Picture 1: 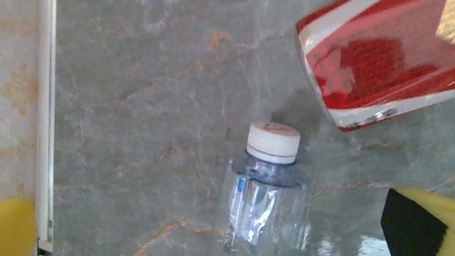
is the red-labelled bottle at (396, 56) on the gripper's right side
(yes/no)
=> Yes.
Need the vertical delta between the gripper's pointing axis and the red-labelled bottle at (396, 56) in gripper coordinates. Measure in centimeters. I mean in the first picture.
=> Viewed through the wrist-mounted camera, the red-labelled bottle at (396, 56) is displaced vertically from the gripper's boresight by 0.9 centimetres up.
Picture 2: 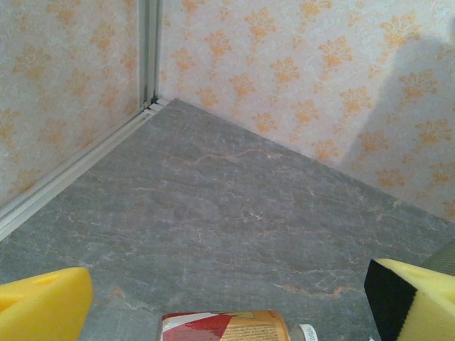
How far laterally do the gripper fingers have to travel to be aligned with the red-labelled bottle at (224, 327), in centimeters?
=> For the fingers to line up with the red-labelled bottle at (224, 327), the hand should shift 0.3 centimetres to the left.
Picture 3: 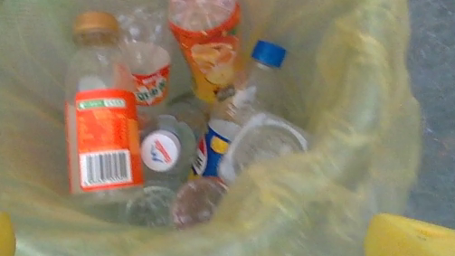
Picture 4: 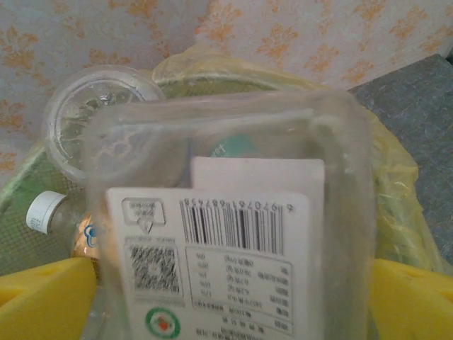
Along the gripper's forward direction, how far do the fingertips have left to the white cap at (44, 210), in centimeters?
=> In the pointing direction, the distance still to close between the jaws and the white cap at (44, 210) is 8.9 centimetres.
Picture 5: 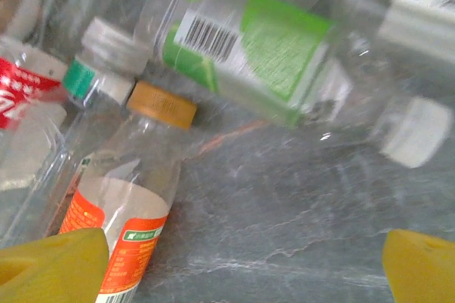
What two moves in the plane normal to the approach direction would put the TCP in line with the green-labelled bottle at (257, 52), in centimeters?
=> To point right at the green-labelled bottle at (257, 52), I need to shift 0.5 centimetres to the right and 4.6 centimetres up.
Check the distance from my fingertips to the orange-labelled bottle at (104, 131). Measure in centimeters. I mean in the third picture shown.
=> From the fingertips, the distance to the orange-labelled bottle at (104, 131) comes to 18.5 centimetres.
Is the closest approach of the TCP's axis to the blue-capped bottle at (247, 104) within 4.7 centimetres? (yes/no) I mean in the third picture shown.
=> No.
